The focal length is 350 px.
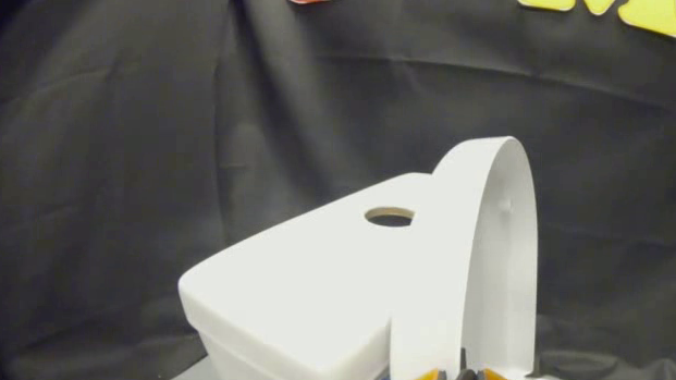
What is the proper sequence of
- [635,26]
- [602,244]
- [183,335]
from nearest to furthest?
[635,26] < [602,244] < [183,335]

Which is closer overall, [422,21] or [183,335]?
[422,21]

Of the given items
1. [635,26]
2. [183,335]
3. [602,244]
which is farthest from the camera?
[183,335]

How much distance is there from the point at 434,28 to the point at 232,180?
0.807m

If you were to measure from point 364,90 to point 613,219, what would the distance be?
30.45 inches

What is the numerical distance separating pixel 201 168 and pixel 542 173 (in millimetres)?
1003

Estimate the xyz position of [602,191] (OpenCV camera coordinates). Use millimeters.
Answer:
(625, -16, 671)

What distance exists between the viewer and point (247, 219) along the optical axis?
1.199 m

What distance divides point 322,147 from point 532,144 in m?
0.586

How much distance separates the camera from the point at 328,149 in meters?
1.040

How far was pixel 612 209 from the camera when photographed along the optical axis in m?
0.666

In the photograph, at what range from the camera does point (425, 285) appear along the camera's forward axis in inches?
5.44

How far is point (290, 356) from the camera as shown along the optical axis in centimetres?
12.7

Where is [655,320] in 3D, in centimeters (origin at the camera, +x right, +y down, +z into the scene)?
(88.5, 42.3, 62.5)

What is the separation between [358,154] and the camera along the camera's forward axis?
1004mm

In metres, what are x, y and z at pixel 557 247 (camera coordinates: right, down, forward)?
(0.569, 0.167, 0.775)

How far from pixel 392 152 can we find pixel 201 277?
825 millimetres

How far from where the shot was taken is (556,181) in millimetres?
733

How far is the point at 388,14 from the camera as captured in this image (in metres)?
0.836

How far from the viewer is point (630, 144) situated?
1.960ft

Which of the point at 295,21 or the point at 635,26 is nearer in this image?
the point at 635,26

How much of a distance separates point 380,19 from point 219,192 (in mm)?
785

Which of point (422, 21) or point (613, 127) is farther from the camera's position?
point (422, 21)
